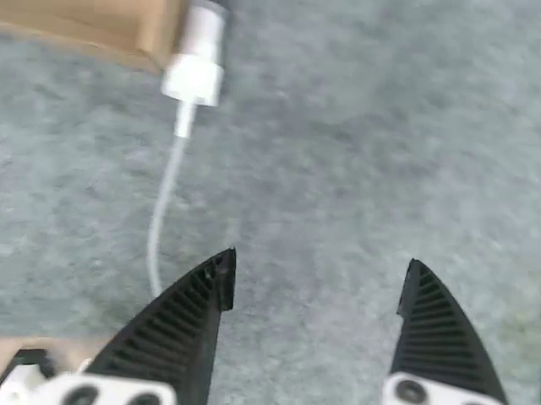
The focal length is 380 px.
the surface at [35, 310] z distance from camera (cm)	20
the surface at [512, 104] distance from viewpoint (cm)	21
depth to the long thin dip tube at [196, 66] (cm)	17
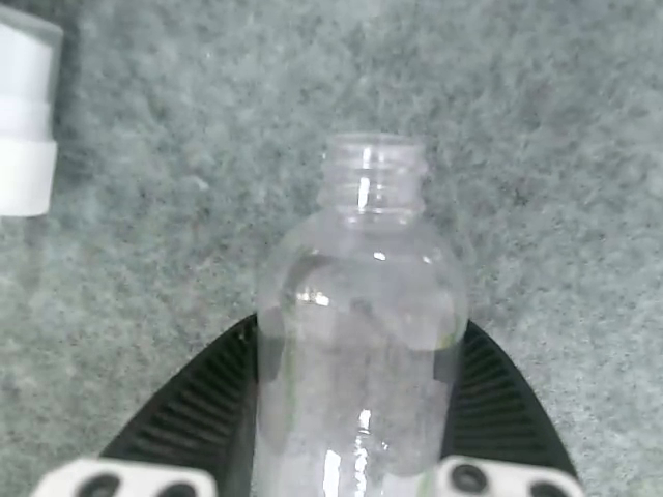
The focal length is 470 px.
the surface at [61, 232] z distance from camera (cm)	12
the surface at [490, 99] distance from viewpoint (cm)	12
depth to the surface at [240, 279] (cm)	13
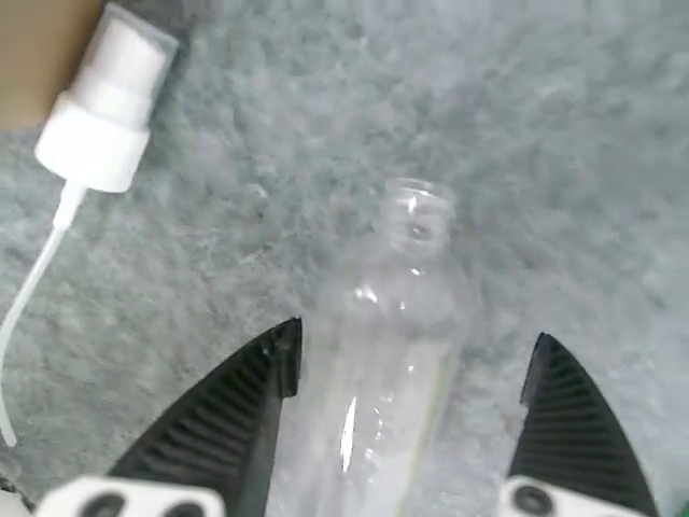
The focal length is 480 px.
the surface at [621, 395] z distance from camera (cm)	18
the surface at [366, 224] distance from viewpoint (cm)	15
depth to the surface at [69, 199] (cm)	14
